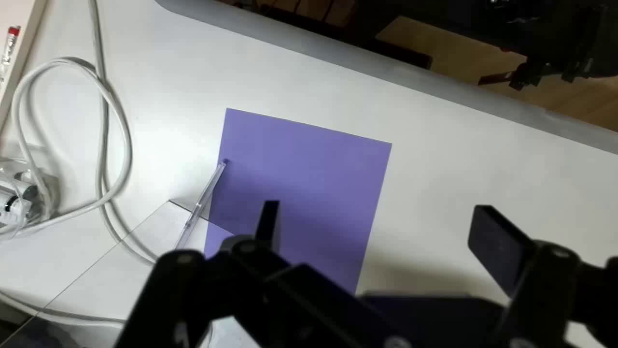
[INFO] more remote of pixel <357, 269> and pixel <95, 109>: pixel <357, 269>
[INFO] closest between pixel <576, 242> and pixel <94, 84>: pixel <94, 84>
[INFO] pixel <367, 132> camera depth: 551 mm
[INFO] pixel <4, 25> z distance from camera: 483 mm
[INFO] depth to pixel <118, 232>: 564 mm
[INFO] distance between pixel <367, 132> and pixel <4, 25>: 528 mm
